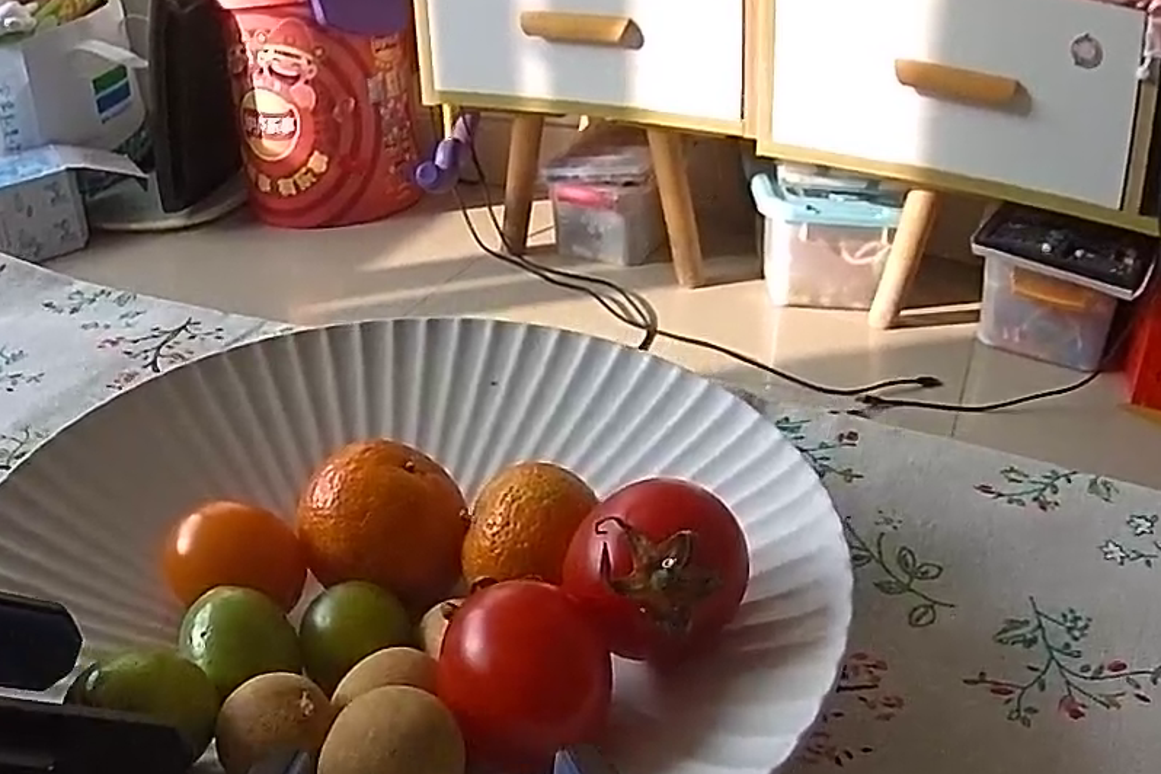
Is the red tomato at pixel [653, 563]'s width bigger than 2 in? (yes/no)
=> No.
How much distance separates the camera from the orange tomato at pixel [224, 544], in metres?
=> 0.251
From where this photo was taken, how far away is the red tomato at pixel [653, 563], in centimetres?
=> 20.3
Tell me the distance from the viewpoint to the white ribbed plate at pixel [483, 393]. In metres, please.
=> 0.305
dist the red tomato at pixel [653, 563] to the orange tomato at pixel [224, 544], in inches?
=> 4.0
